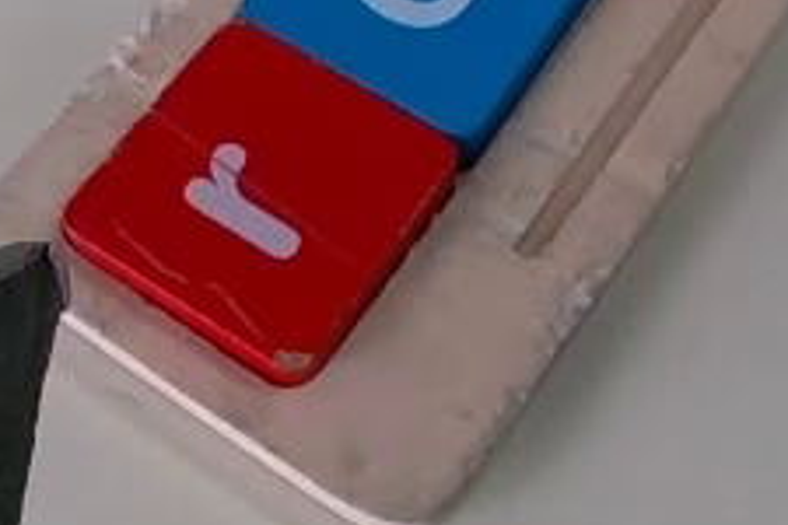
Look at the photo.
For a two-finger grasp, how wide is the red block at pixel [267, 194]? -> 3.2 centimeters.
